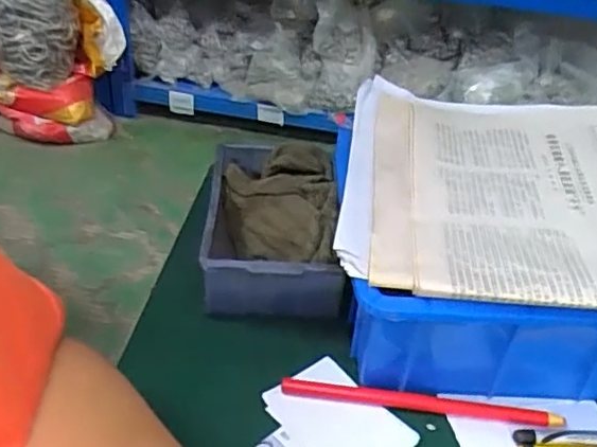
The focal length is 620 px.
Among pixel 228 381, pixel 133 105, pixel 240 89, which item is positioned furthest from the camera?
pixel 133 105

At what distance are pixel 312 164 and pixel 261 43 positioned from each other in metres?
1.987

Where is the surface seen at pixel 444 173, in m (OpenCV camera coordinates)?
(0.096, -0.033, 0.407)

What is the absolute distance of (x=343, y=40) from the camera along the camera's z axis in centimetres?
209.3

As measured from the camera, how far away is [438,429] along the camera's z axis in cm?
36.9

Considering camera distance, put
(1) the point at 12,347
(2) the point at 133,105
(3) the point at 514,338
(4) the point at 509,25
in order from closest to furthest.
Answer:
(1) the point at 12,347
(3) the point at 514,338
(4) the point at 509,25
(2) the point at 133,105

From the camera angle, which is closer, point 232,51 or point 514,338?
point 514,338

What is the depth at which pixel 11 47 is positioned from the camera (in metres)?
2.436

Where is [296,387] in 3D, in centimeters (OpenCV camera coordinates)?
(-0.1, 9.9, 37.9)

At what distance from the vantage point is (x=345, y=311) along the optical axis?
417 mm

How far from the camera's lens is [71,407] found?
275 millimetres

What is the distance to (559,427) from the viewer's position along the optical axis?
366 mm

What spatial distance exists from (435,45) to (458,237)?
171.2 centimetres

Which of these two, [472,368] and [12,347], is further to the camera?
[472,368]

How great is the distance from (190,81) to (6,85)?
2.290 ft

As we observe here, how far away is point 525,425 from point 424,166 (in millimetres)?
169

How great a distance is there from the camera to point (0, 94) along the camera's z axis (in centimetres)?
237.8

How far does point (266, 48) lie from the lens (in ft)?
7.486

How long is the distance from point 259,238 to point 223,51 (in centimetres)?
228.7

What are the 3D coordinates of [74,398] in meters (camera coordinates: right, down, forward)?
(-0.099, 0.078, 0.279)

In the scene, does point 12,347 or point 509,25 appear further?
point 509,25

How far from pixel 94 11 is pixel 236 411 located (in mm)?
2694

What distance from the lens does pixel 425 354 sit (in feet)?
1.195
